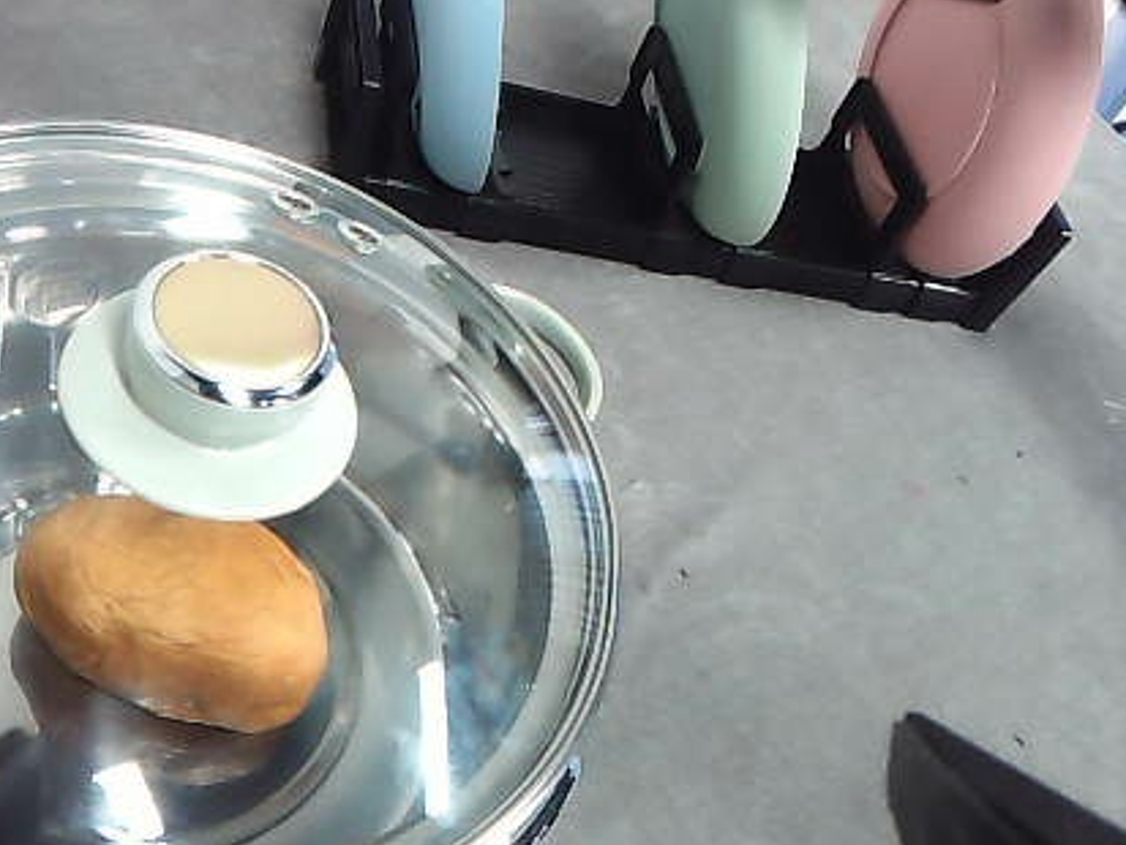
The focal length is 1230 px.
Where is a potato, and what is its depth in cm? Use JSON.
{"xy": [186, 614], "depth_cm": 34.1}
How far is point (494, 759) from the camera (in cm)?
31.8
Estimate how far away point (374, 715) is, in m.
0.414
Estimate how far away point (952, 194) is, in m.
0.660
